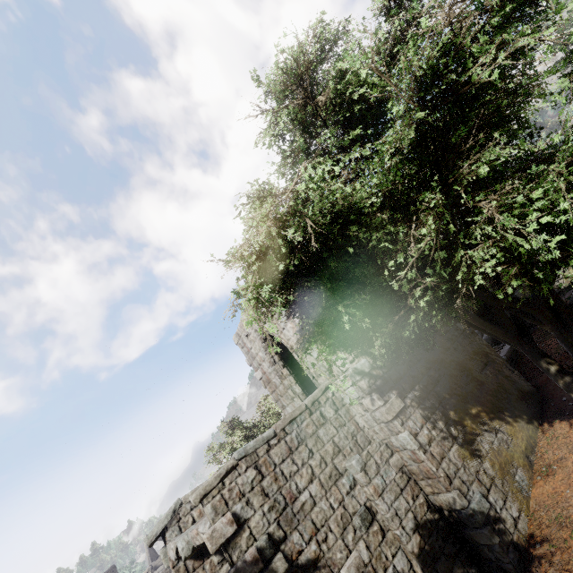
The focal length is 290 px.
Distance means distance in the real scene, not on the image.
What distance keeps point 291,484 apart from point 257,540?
1.33 meters

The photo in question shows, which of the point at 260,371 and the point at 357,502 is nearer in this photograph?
the point at 357,502

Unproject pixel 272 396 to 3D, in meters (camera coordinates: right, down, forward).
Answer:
(-0.64, 5.02, 13.12)

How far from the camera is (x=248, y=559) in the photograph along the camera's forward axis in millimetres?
6059

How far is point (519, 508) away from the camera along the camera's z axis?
742 centimetres

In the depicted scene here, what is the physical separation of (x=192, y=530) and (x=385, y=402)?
6043 millimetres

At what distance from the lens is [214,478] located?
269 inches

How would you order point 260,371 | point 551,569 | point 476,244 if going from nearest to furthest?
point 476,244 → point 551,569 → point 260,371

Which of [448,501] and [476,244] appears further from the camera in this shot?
[448,501]

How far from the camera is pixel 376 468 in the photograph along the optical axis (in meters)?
7.78

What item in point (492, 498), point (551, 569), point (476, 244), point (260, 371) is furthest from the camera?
point (260, 371)

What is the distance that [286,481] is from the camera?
23.9 feet

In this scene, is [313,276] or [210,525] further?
[210,525]

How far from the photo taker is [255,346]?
1273 cm

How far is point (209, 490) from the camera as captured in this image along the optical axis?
6.67 meters

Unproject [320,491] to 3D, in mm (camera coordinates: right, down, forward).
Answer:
(863, 5284, 7367)

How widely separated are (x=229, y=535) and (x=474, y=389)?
835 centimetres

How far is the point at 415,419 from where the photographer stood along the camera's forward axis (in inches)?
317

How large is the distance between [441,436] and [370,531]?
10.1ft

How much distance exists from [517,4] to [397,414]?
27.0 feet

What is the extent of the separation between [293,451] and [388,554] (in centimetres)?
317

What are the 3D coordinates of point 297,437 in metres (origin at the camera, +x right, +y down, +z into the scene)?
(0.31, 4.22, 8.01)

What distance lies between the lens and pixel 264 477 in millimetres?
7176
